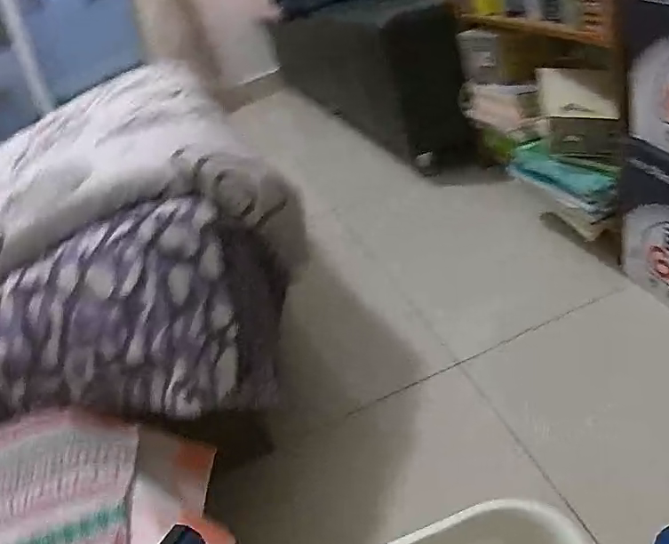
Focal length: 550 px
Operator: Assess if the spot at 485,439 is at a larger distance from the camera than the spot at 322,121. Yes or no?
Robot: no
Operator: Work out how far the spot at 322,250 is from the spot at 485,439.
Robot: 57.5 cm
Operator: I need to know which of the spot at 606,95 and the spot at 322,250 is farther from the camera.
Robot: the spot at 322,250
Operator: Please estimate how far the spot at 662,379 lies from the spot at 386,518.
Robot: 39.6 cm
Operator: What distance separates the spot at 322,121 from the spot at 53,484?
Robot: 160.0 cm
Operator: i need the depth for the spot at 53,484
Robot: 39.3 cm
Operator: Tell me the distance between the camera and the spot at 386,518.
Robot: 56.8 cm
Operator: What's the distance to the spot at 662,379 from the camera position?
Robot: 60.5 cm
